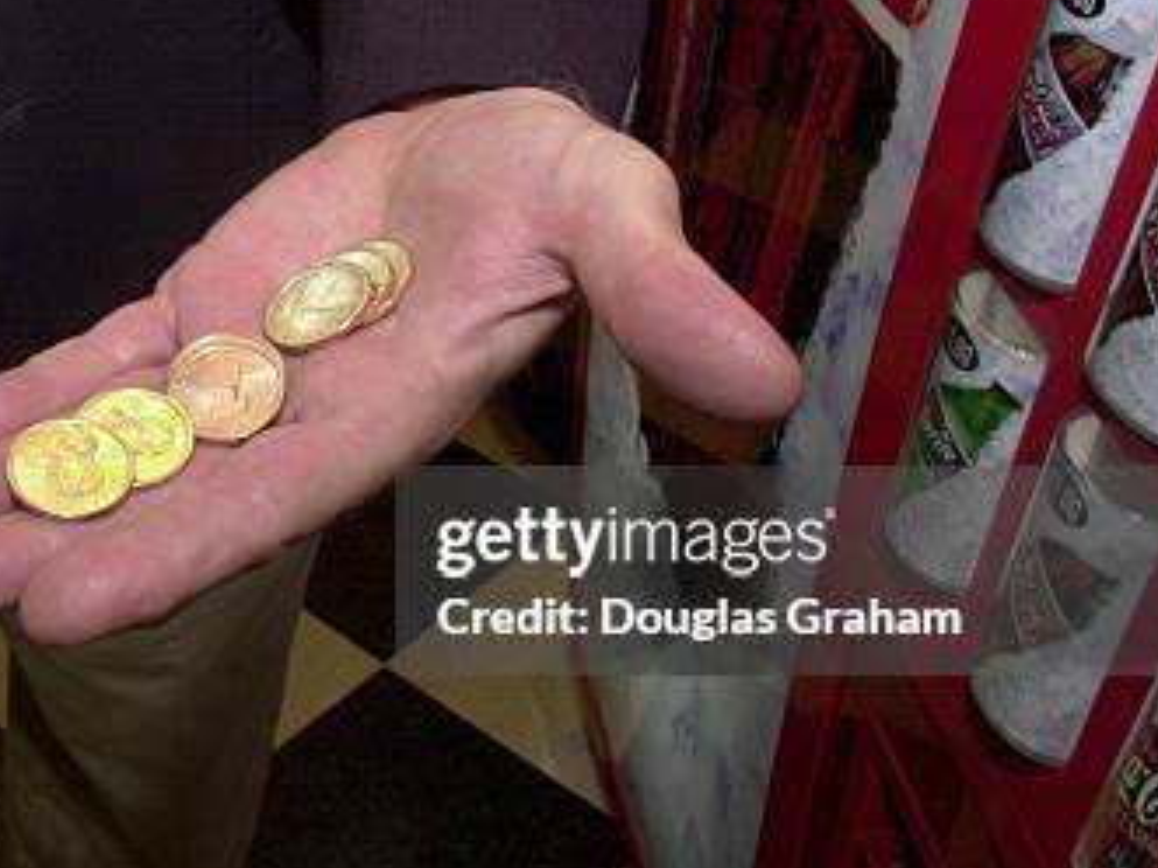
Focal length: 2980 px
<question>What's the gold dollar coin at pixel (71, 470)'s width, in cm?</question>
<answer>2.6 centimetres</answer>
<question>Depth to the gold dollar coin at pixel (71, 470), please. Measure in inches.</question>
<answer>24.1 inches</answer>
